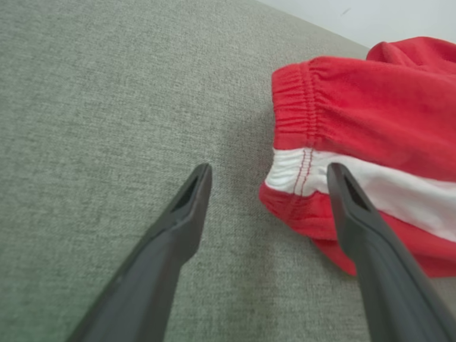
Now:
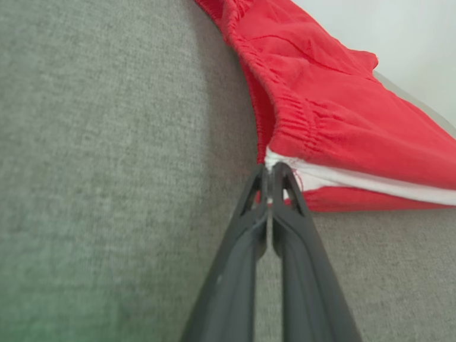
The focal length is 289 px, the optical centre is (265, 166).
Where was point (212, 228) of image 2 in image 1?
[255, 141]
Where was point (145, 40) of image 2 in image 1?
[210, 41]
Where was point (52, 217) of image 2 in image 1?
[157, 119]
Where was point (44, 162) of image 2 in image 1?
[153, 95]
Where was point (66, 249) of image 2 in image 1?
[164, 134]
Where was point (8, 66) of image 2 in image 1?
[134, 53]
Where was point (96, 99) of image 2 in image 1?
[181, 69]
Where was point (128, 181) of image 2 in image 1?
[199, 109]
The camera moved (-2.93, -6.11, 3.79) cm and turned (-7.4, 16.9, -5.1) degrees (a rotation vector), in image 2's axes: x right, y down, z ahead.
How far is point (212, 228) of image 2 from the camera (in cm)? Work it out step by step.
Match in image 1: (255, 141)
Lens distortion: small
With the camera's turn undone = (255, 141) rotated by (7.4, -16.9, 5.1) degrees = (169, 95)
Parallax in y = 95 - 228 = -133 px
Pixels from centre = 95 - 166 = -71 px
Depth = (focal length · move down - pixels from centre · move ahead) / parallax = (289 · (-6.11) - (-71) · 3.79) / (-133) = (-1765.79 - (-269.09)) / (-133) = -1496.7 / (-133) = 11.3 cm
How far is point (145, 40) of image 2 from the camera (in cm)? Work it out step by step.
Match in image 1: (210, 41)
Lens distortion: small
With the camera's turn undone = (210, 41) rotated by (7.4, -16.9, 5.1) degrees = (121, -33)
Parallax in y = -33 - 40 = -73 px
Pixels from centre = -33 - 166 = -199 px
Depth = (focal length · move down - pixels from centre · move ahead) / parallax = (289 · (-6.11) - (-199) · 3.79) / (-73) = (-1765.79 - (-754.21)) / (-73) = -1011.58 / (-73) = 13.9 cm
